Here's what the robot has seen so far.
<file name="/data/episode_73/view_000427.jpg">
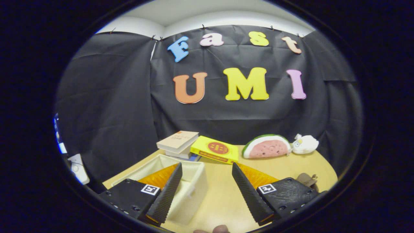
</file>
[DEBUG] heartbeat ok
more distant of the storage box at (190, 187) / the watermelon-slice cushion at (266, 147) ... watermelon-slice cushion
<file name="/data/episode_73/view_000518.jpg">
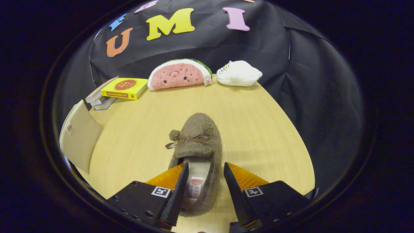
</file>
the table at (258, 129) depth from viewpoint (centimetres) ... 23.7
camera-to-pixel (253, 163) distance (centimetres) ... 17.0
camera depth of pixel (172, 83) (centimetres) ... 41.4
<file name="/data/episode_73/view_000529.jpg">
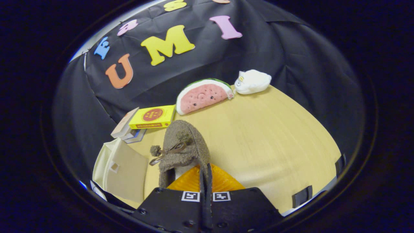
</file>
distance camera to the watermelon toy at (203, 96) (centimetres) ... 49.2
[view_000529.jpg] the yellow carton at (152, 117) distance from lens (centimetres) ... 50.5
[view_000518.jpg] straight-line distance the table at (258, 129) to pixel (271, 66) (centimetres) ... 72.9
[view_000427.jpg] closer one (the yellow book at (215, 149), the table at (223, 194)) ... table
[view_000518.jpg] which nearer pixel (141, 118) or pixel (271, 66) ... pixel (141, 118)
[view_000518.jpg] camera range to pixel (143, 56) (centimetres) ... 52.3
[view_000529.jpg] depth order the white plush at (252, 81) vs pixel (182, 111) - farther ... pixel (182, 111)
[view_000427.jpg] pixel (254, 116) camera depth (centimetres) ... 80.0
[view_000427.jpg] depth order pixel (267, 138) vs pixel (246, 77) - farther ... pixel (246, 77)
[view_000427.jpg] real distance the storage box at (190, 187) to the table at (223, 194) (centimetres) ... 17.6
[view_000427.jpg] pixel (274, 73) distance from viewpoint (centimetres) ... 69.3
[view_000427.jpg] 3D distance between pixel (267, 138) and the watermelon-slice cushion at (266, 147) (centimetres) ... 5.9
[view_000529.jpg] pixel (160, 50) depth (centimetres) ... 55.2
